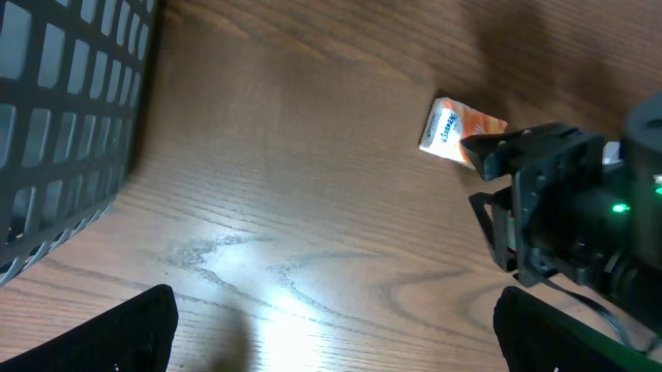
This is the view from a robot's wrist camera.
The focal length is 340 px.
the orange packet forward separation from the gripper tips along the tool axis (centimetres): 23.5
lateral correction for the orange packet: right
